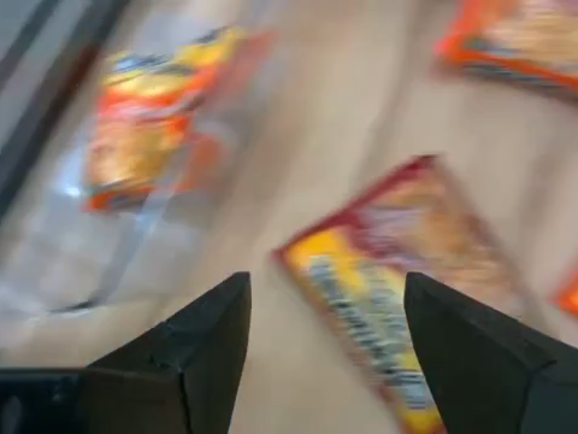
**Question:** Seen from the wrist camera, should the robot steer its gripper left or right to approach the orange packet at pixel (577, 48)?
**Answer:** right

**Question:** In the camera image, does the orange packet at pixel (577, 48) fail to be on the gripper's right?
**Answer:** no

